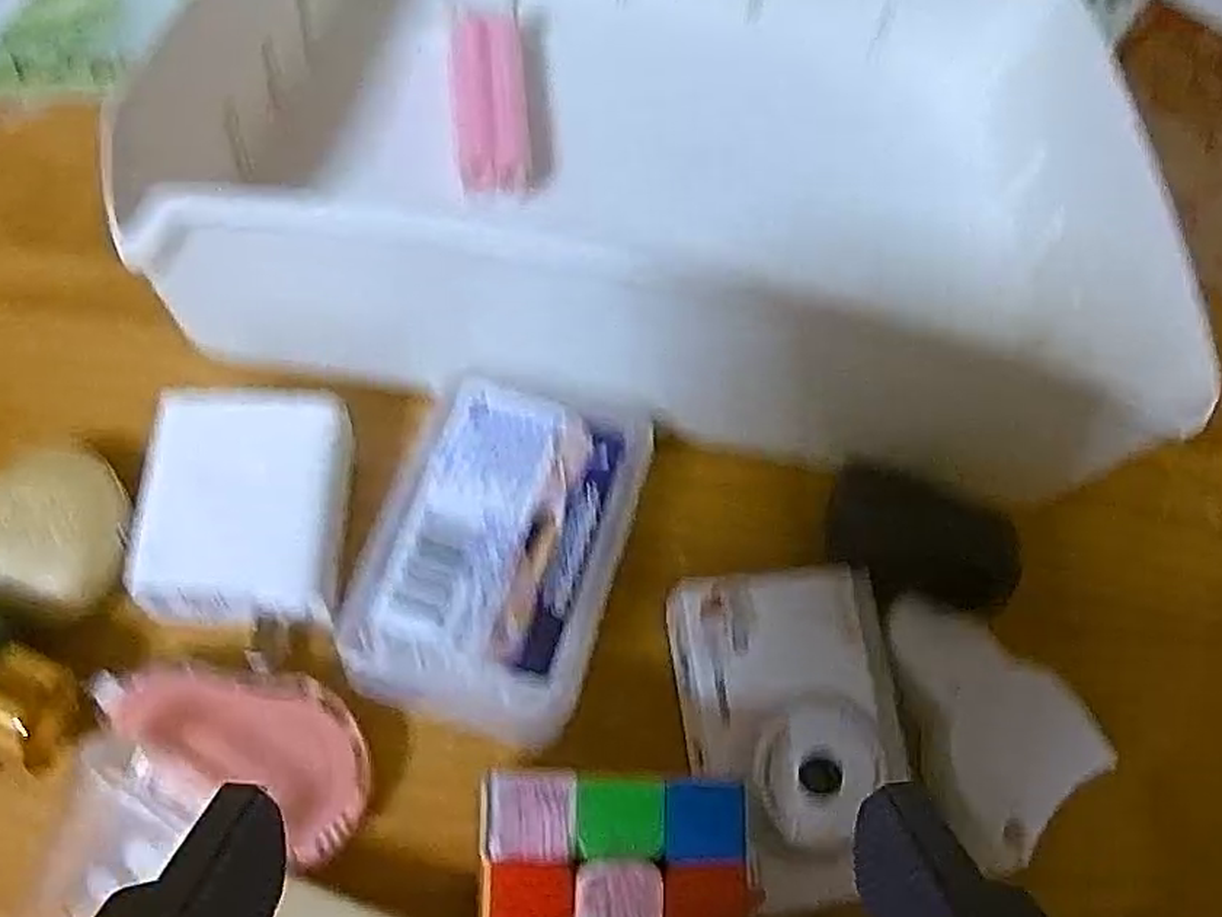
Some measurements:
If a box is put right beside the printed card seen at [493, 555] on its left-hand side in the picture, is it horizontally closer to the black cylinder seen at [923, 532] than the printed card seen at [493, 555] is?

No

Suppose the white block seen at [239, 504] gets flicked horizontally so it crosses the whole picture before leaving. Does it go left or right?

Right

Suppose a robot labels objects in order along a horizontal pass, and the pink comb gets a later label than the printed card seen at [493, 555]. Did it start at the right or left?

Right

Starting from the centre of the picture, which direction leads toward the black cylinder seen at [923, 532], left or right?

Right

